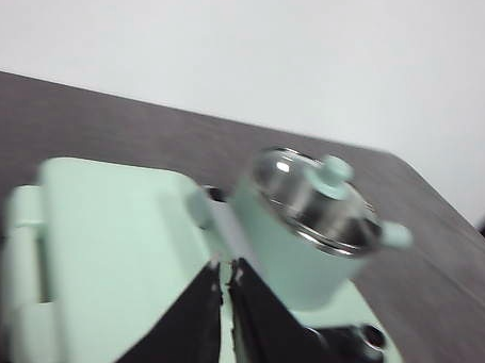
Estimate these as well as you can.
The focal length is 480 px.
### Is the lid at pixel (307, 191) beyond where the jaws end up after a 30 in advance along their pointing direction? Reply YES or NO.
NO

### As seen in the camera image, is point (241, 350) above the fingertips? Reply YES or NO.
NO

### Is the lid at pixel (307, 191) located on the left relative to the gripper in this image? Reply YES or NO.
NO

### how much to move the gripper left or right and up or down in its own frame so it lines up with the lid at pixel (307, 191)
right 3.2 in, then down 5.1 in

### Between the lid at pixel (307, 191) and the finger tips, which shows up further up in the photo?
the lid at pixel (307, 191)

